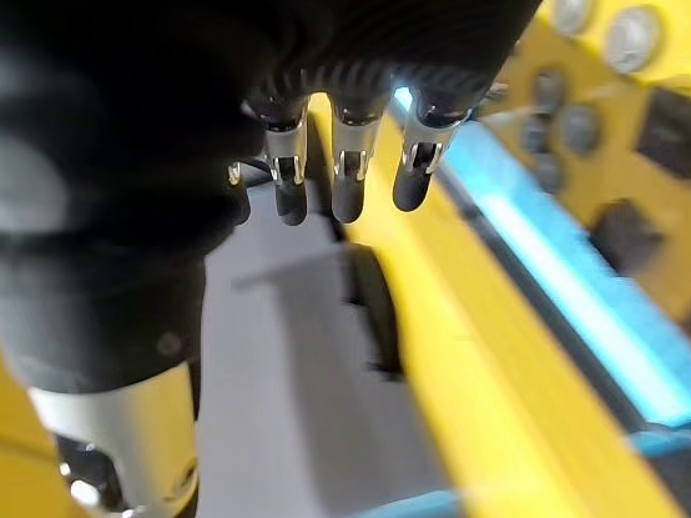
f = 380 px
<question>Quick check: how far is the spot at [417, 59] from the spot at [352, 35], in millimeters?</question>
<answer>Close to 16 mm.</answer>
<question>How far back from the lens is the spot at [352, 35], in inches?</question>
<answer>2.7 in.</answer>
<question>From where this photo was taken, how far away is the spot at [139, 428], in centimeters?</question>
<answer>It's roughly 6.8 cm from the lens.</answer>
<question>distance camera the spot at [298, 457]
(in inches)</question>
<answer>I'd say 35.3 in.</answer>
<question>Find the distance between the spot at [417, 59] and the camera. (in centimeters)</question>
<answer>The camera is 7.7 cm from the spot at [417, 59].</answer>
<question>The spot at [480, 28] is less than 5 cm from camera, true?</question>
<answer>No</answer>
